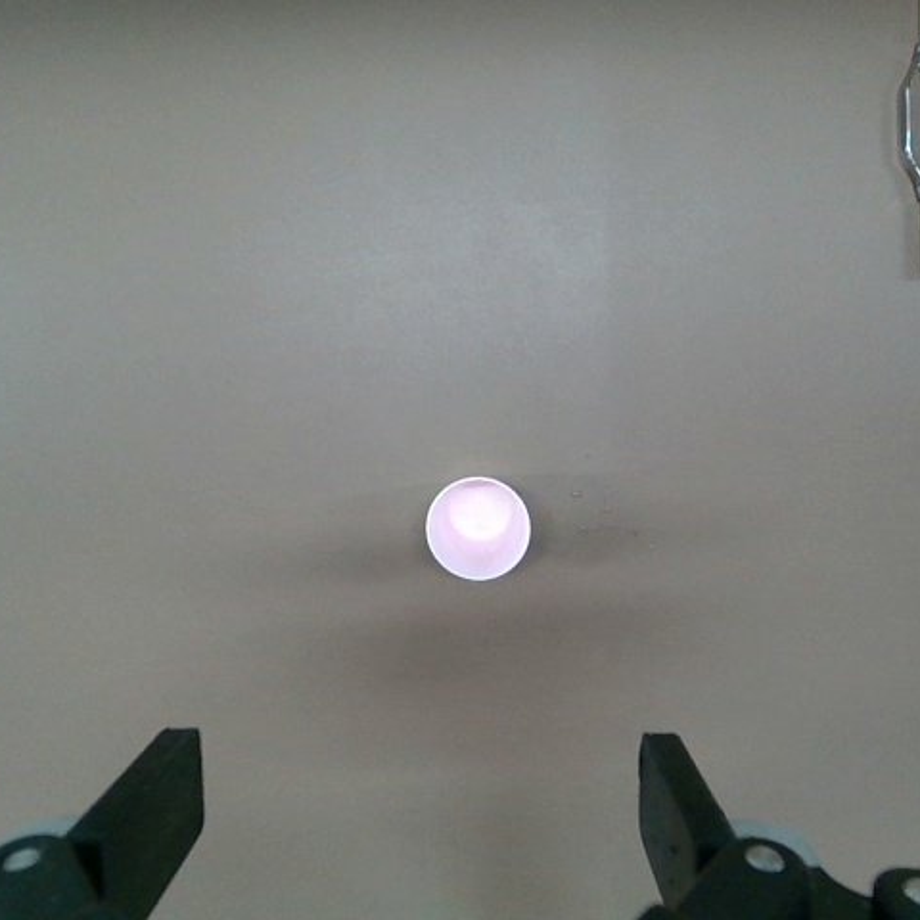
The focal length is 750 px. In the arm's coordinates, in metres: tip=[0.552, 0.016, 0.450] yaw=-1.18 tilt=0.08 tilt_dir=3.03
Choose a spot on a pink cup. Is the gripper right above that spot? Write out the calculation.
Pink cup: at (476, 516)
Going straight down, the gripper lands at: (479, 457)
Error right in the image ≈ -0.003 m
Error up in the image ≈ -0.043 m
Image right, in the arm's axes = (cos(yaw), sin(yaw)) = (cos(-1.18), sin(-1.18)) = (0.381, -0.925)
Image up, in the arm's axes = (-sin(yaw), cos(yaw)) = (0.925, 0.381)
Move = error right × image right + error up × image up = -0.003 × (0.381, -0.925) + (-0.043) × (0.925, 0.381) = (-0.041, -0.014) m
New position = tip + move = (0.552, 0.016) + (-0.041, -0.014) = (0.511, 0.002) m
Distance to move = √((-0.041)² + (-0.014)²) = 0.043 m
Lined up (within 0.02 m)? 0.043 ≥ 0.02, so no
